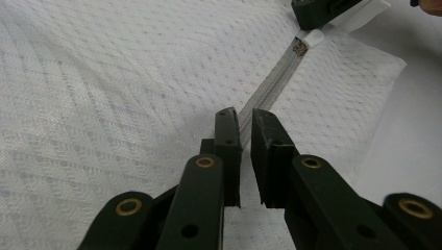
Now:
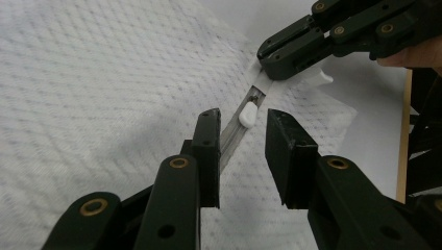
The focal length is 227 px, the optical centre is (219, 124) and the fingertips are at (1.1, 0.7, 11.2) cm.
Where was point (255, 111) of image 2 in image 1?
[299, 62]
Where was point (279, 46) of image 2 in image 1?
out of view
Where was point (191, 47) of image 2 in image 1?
out of view
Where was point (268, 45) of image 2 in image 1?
out of view
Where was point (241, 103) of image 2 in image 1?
[285, 52]
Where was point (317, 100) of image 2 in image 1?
[363, 52]
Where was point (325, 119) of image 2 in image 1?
[373, 68]
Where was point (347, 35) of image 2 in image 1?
out of view
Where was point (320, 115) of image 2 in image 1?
[367, 64]
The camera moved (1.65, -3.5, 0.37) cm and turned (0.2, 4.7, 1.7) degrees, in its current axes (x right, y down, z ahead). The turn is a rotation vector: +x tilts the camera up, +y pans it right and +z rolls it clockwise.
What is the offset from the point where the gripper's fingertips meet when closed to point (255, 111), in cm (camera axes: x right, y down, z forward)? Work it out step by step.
Same point in image 1: (299, 62)
Lens distortion: small
With the camera's turn undone = (299, 62) rotated by (-0.2, -4.7, -1.7) degrees = (277, 62)
Disparity in y = 62 - 111 = -49 px
Pixels from centre = 62 - 124 = -62 px
Depth = (focal length * move down - pixels from centre * move ahead) / disparity = (227 * (-3.5) - (-62) * 0.37) / (-49) = (-794.5 - (-22.94)) / (-49) = -771.56 / (-49) = 15.7 cm
Right of the camera = (x - centre x) * depth / focal length = (255 - 219) * 15.7 / 227 = 2.5 cm
Down from the camera = (y - centre y) * depth / focal length = (111 - 124) * 15.7 / 227 = -0.9 cm
From the fingertips = (right, down, depth) - fingertips = (2.5, -0.9, 15.7) - (1.1, 0.7, 11.2) = (1.4, -1.6, 4.5) cm
Between the fingers? no
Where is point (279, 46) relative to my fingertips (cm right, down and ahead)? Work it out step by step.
Same point in image 1: out of view, so can't triangulate
Estimated depth ~ 14.5 cm
Right of the camera = (x - centre x) * depth / focal length = (279 - 219) * 14.5 / 227 = 3.8 cm
Down from the camera = (y - centre y) * depth / focal length = (46 - 124) * 14.5 / 227 = -5.0 cm
From the fingertips = (right, down, depth) - fingertips = (3.8, -5.0, 14.5) - (1.1, 0.7, 11.2) = (2.7, -5.7, 3.3) cm
Between the fingers? no
